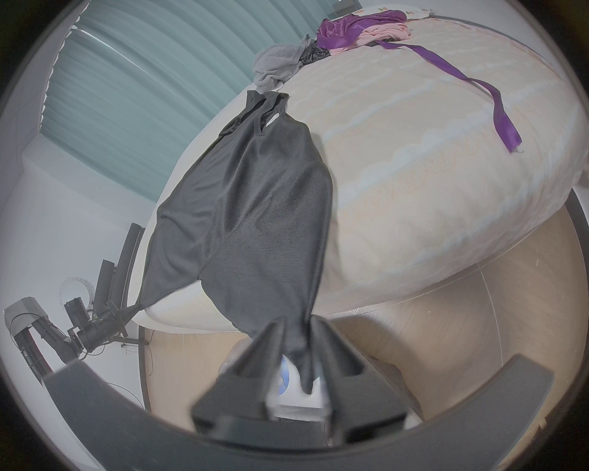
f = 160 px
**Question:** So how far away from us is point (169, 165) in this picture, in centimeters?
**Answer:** 161.1 cm

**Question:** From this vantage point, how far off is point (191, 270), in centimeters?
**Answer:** 20.3 cm

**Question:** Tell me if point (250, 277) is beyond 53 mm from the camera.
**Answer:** yes

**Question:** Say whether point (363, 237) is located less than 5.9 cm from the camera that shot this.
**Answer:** no

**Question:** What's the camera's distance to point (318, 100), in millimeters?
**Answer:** 194 mm

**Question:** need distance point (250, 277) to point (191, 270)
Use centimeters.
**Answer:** 13.9 cm

